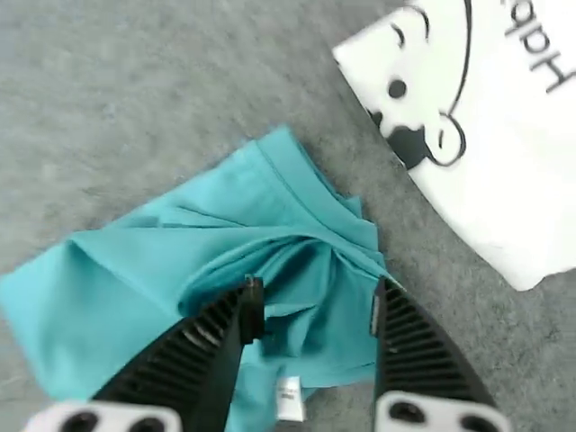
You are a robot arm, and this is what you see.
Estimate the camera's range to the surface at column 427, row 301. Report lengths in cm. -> 21.7 centimetres
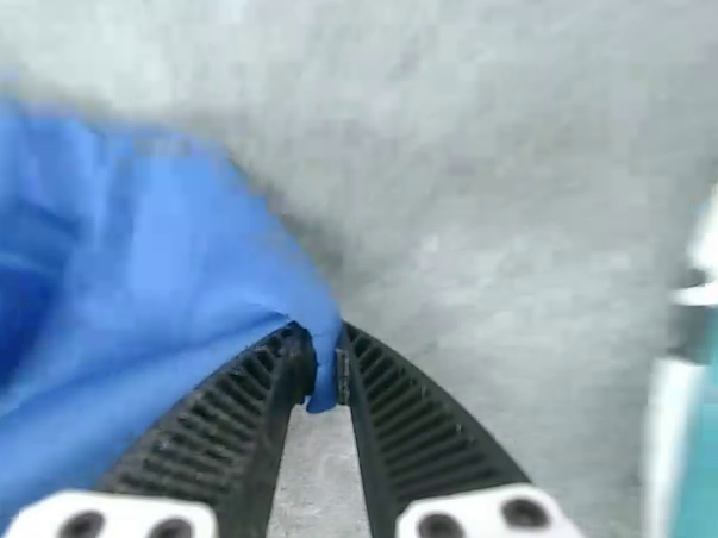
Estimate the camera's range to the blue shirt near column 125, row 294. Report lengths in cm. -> 17.8 centimetres
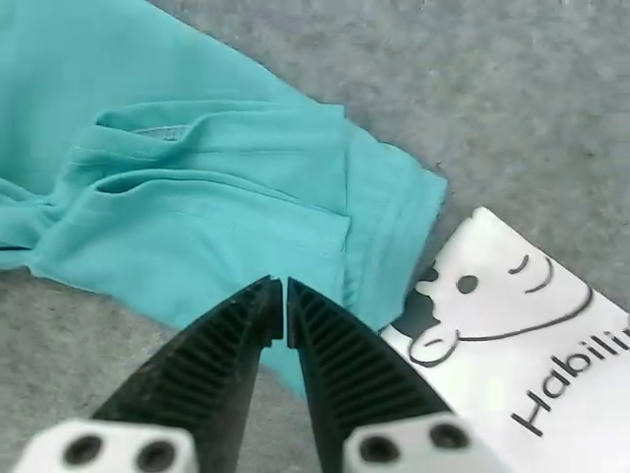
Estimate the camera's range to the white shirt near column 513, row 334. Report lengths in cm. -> 21.7 centimetres
